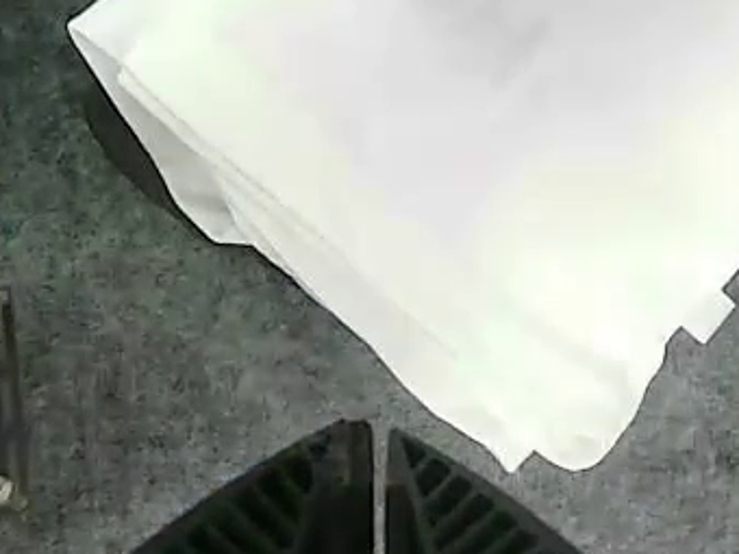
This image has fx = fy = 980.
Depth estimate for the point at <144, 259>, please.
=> Roughly 26.8 centimetres.
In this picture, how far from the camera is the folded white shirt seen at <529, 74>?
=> Depth: 22.3 centimetres.
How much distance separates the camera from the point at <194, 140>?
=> Maybe 21.2 centimetres.
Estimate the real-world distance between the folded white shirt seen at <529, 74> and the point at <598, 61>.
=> About 1.8 centimetres.
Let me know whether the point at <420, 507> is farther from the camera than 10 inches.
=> No.
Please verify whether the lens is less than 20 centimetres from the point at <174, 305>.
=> No.
